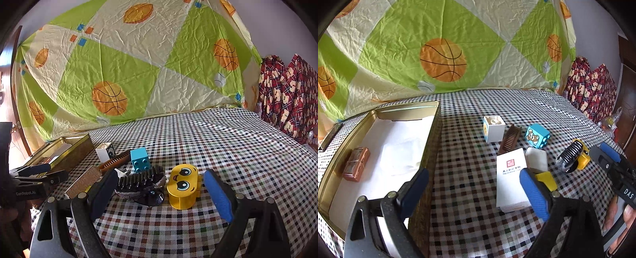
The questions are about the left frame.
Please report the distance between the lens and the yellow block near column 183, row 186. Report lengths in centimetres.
13.9cm
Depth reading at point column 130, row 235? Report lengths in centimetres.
10.9cm
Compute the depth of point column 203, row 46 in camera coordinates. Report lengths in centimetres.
38.9cm
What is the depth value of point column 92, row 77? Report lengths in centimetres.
41.2cm
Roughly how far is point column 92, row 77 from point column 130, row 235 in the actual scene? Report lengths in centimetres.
53.7cm
